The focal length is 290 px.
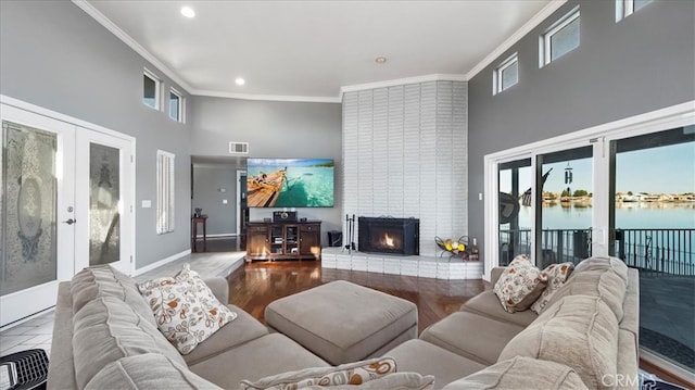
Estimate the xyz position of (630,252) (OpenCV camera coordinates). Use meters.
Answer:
(2.39, 0.49, 2.46)

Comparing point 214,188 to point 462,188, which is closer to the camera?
point 462,188

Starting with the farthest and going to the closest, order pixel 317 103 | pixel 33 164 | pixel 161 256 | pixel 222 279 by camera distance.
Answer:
pixel 317 103 → pixel 161 256 → pixel 33 164 → pixel 222 279

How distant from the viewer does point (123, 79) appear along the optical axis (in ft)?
12.6

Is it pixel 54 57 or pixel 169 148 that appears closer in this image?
pixel 54 57

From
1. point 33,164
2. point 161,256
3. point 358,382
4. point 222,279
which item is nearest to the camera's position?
point 358,382

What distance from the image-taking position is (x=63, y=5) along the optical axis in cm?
292

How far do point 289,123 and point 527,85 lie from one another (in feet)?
13.8

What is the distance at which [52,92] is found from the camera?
2854mm

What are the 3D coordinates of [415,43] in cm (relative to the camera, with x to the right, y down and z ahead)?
(90, -201, 387)

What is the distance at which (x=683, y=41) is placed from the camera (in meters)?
1.92

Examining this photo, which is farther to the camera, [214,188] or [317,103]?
[214,188]

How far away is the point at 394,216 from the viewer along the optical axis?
5.09 metres

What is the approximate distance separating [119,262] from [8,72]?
236 centimetres

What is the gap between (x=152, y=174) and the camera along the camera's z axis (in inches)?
176

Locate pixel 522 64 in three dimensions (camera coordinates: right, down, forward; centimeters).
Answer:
(216, -160, 357)

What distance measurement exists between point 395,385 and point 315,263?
4.94 meters

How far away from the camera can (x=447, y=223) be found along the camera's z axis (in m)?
4.84

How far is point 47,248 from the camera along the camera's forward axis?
9.52ft

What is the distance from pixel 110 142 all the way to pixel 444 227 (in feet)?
16.0

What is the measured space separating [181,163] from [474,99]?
525cm

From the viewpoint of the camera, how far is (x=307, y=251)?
5.71 meters

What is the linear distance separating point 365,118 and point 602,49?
335 cm
